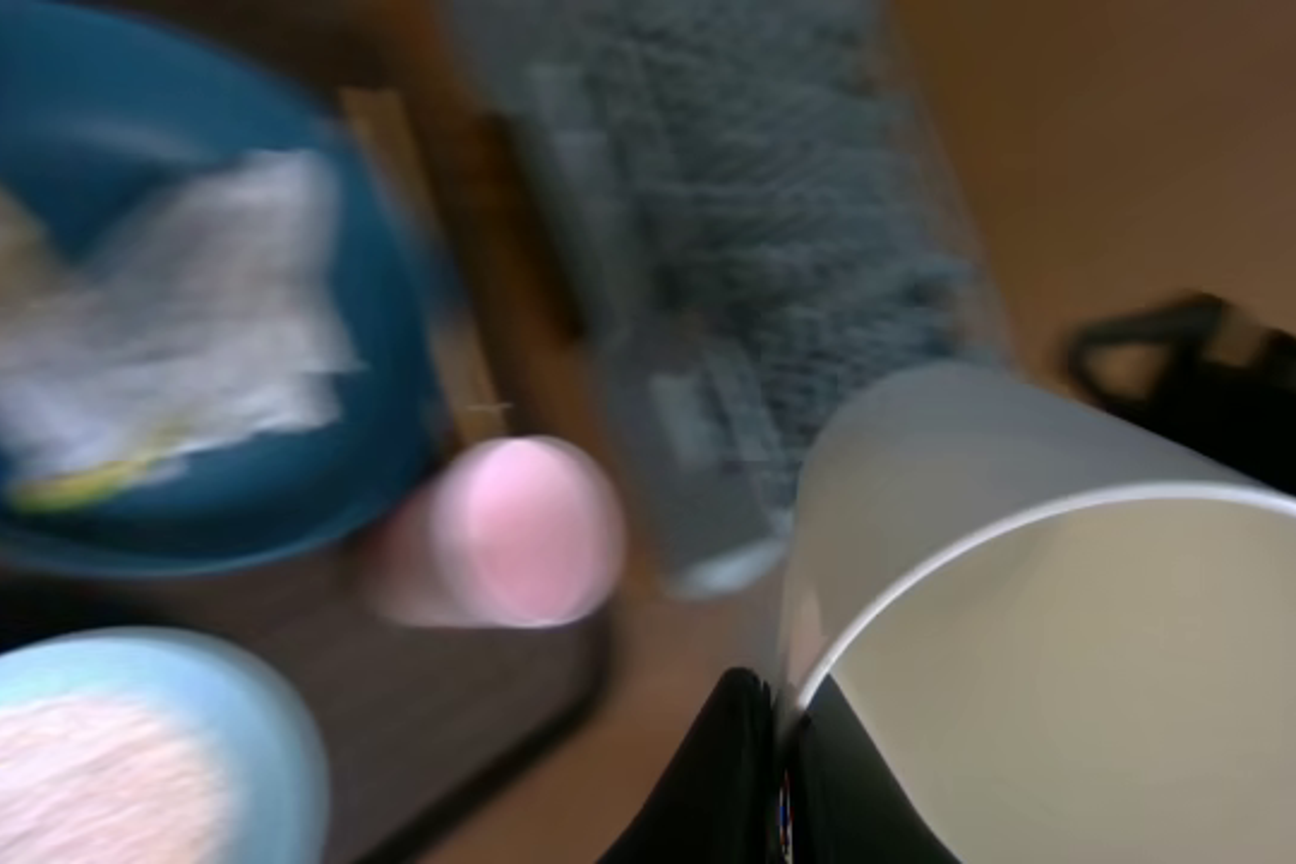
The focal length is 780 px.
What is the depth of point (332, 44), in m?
0.393
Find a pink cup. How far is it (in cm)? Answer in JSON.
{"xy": [498, 553], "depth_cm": 30.5}
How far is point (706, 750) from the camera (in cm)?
7.2
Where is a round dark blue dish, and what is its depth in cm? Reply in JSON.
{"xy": [128, 109], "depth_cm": 29.2}
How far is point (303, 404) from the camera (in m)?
0.321
